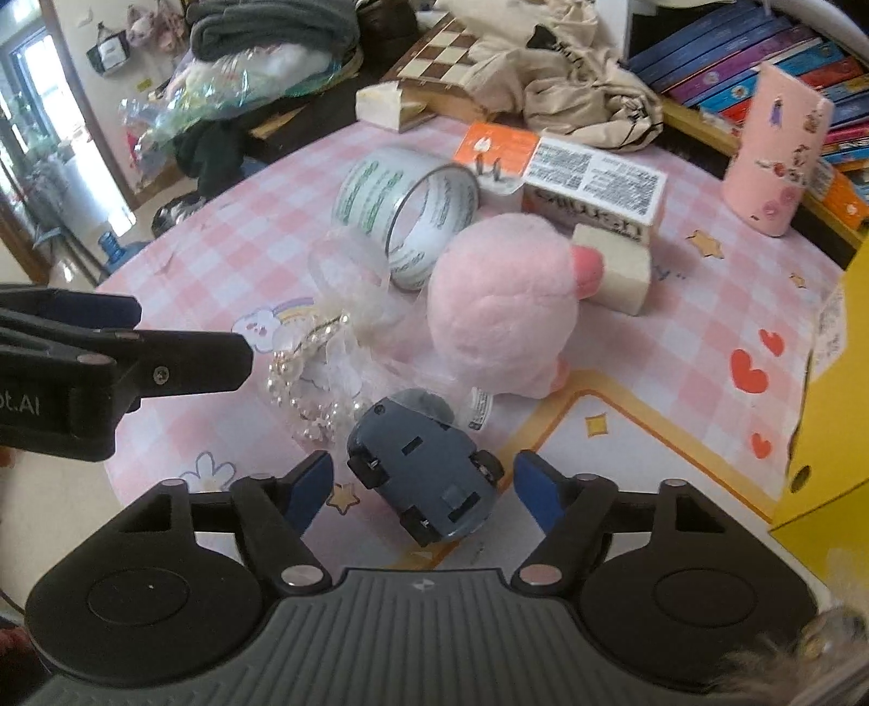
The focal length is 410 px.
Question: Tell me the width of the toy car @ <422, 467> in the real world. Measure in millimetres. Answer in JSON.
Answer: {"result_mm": 40}

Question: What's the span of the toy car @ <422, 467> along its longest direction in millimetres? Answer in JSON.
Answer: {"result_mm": 64}

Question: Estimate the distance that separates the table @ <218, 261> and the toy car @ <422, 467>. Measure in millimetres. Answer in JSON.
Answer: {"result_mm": 254}

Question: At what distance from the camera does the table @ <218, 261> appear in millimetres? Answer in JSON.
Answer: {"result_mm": 296}

